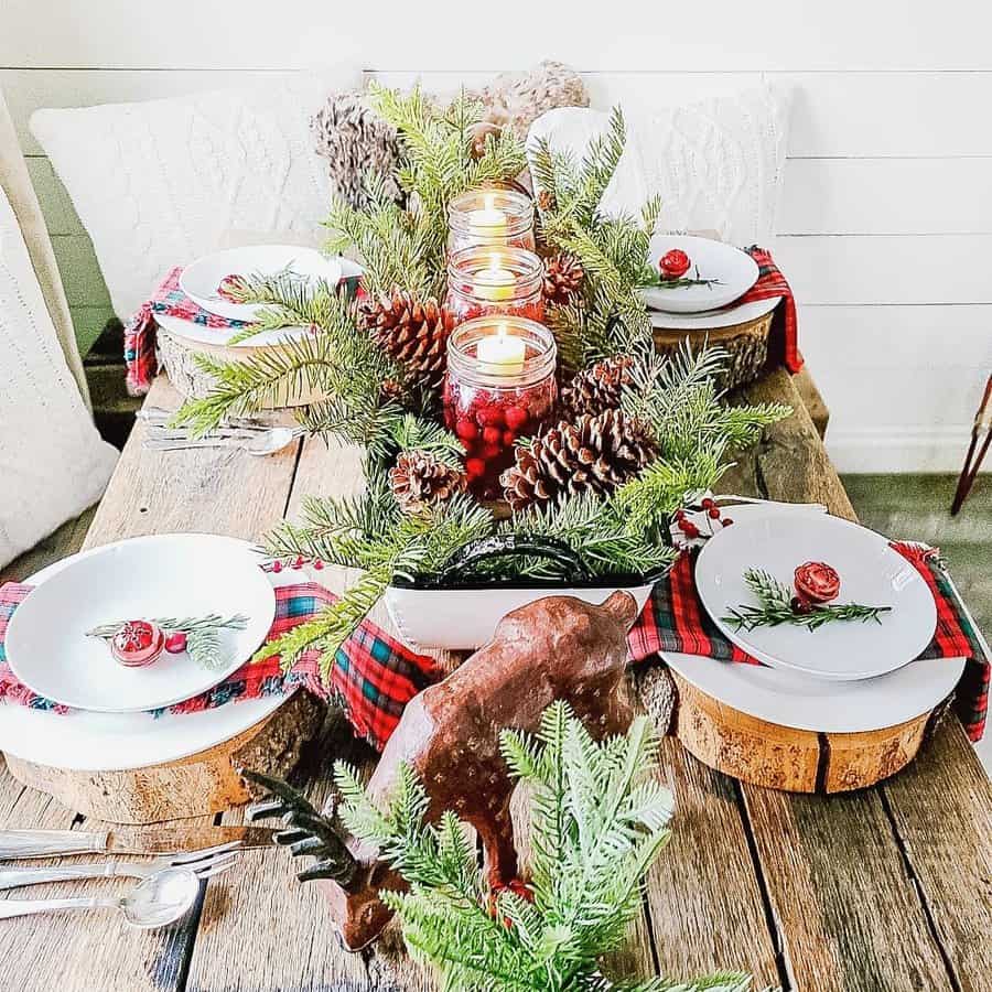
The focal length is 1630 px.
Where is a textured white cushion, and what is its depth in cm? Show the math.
Pixel: (190, 174)
Edge pixels: (73, 203), (359, 82)
Size in the image = √((359 − 73)² + (203 − 82)²) = 311 px
Physical size ≈ 48.0 cm
Distance = focal length × physical size ÷ size in the image = 1630 × 48.0 ÷ 311 = 251.6 cm
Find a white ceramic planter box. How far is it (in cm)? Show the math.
Pixel: (476, 611)
Edge pixels: (392, 622), (650, 589)
Size in the image = √((650 − 392)² + (622 − 589)²) = 260 px
Physical size ≈ 23.9 cm
Distance = focal length × physical size ÷ size in the image = 1630 × 23.9 ÷ 260 = 149.8 cm
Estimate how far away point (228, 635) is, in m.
1.551
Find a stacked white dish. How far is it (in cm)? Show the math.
Pixel: (830, 651)
Edge pixels: (698, 559), (942, 698)
Size in the image = √((942 − 698)² + (698 − 559)²) = 281 px
Physical size ≈ 26.3 cm
Distance = focal length × physical size ÷ size in the image = 1630 × 26.3 ÷ 281 = 152.6 cm
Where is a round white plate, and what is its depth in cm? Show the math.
Pixel: (823, 693)
Edge pixels: (662, 656), (945, 698)
Size in the image = √((945 − 662)² + (698 − 656)²) = 286 px
Physical size ≈ 26.0 cm
Distance = focal length × physical size ÷ size in the image = 1630 × 26.0 ÷ 286 = 148.2 cm
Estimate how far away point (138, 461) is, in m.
1.929
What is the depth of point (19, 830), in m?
1.442
